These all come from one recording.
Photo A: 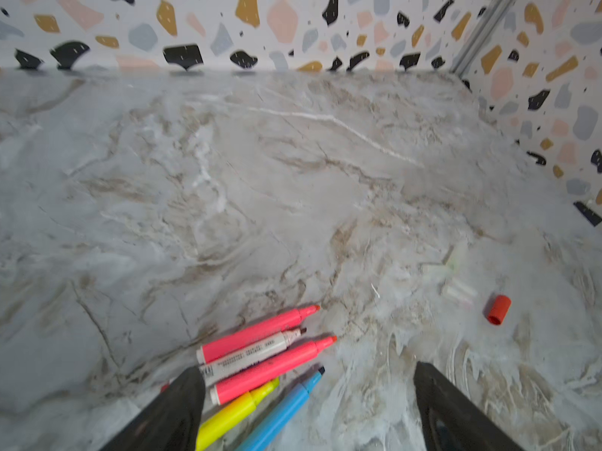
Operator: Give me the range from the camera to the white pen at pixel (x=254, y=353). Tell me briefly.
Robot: Close to 22.7 centimetres.
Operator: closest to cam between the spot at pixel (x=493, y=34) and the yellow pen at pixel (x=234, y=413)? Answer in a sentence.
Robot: Pretty sure it's the yellow pen at pixel (x=234, y=413).
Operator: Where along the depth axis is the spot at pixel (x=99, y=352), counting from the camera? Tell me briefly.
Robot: About 21.9 centimetres from the camera.
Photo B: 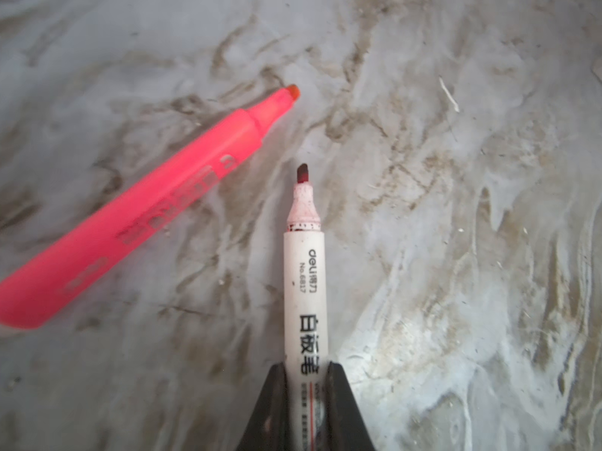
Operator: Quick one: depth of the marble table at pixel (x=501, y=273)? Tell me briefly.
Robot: 12.3 centimetres.
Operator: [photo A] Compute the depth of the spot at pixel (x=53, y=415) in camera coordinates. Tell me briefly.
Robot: Roughly 19.4 centimetres from the viewpoint.
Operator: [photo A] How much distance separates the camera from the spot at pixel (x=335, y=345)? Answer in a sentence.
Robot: The depth is 25.9 centimetres.
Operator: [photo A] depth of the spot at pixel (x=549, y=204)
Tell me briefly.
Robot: Somewhere near 45.9 centimetres.
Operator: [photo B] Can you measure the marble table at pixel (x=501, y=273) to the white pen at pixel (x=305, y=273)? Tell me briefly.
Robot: Approximately 10.5 centimetres.
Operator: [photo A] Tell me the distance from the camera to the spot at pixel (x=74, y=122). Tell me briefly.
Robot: About 33.2 centimetres from the camera.
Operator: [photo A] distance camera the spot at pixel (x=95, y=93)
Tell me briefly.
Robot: Roughly 36.3 centimetres.
